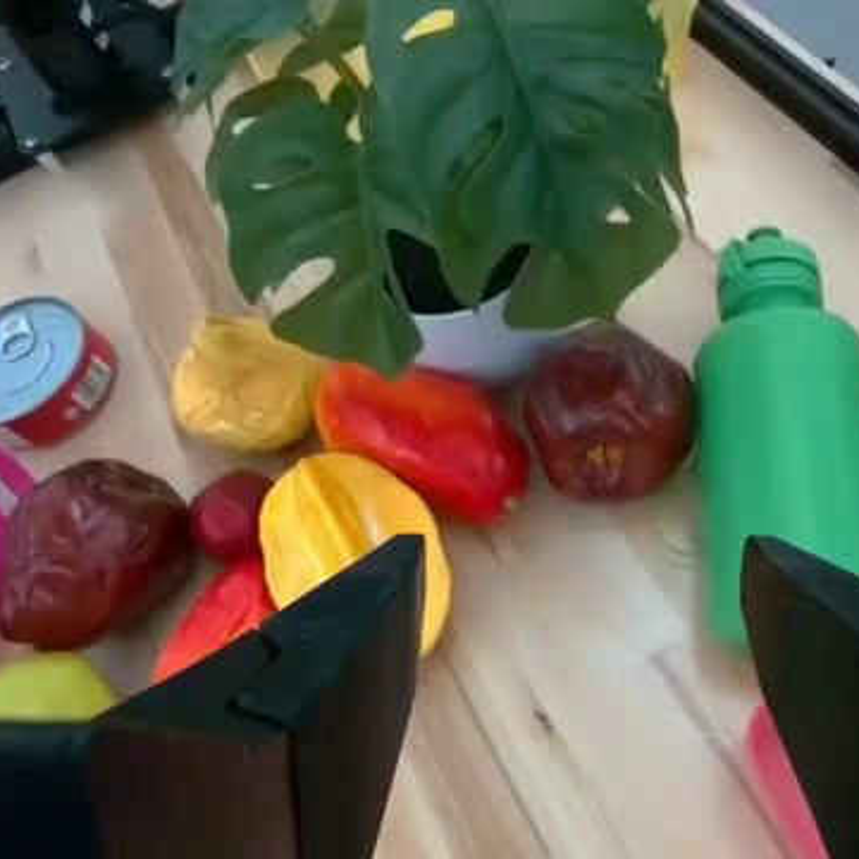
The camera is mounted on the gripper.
**Question:** From the viewpoint of someone looking back toward the camera, is the dark red fruit at pixel (600, 411) left of the yellow fruit at pixel (351, 530)?
**Answer:** Yes

**Question:** Hauling the yellow fruit at pixel (351, 530) over to the green bottle at pixel (793, 442), which side of the yellow fruit at pixel (351, 530) is the trailing side, right or left?
**Answer:** Left

**Question:** Going to the green bottle at pixel (793, 442) and then back again, does the gripper move rightward first, in the camera's view?
**Answer:** Yes

**Question:** If this photo were mirrored by mistake, on which side of the red pepper at pixel (423, 440) would the dark red fruit at pixel (600, 411) appear, left or right?
**Answer:** Left

